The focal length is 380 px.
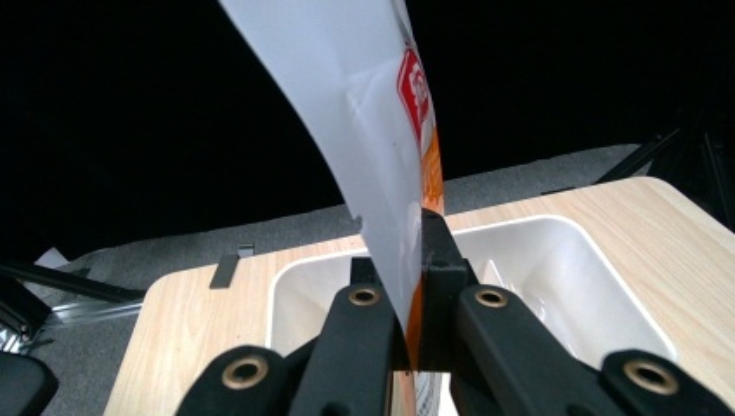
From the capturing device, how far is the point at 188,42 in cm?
83.4

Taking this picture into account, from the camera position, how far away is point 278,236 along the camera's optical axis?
50.89 inches

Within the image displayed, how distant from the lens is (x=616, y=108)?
3.700ft

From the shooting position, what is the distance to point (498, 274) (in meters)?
0.296

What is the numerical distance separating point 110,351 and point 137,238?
34.3 cm

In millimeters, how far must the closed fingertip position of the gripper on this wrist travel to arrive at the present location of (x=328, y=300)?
226

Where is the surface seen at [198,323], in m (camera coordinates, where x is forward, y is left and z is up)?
(0.372, 0.167, -0.115)

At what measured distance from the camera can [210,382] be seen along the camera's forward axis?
5.3 cm

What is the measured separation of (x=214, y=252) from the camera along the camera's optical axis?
1.312 meters

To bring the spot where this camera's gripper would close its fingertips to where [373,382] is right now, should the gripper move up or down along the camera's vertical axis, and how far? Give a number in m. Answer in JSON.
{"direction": "down", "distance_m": 0.018}

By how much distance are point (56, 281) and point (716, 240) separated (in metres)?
1.507

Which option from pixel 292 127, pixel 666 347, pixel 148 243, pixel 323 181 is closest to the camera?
pixel 666 347

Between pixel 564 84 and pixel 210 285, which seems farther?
pixel 564 84

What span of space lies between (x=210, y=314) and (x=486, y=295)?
1.201ft

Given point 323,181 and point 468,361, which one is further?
point 323,181

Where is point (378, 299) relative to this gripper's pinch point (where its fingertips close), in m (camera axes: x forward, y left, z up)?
(-0.040, 0.007, -0.011)

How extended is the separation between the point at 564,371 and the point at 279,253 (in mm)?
398

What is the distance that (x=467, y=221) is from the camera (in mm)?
425

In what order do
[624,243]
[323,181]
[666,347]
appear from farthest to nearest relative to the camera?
[323,181] → [624,243] → [666,347]

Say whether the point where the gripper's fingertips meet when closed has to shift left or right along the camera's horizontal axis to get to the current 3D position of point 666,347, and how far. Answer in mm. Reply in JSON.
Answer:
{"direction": "right", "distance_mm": 157}

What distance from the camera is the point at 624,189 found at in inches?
16.90

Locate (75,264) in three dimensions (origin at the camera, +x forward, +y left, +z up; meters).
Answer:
(1.357, 1.059, -0.206)

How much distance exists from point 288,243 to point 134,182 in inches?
19.09

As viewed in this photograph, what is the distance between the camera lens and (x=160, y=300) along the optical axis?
15.74 inches

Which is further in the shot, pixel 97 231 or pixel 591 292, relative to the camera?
pixel 97 231

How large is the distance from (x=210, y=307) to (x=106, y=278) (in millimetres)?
1217

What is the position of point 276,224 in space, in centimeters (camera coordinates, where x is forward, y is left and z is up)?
(134.2, 32.2, -6.0)
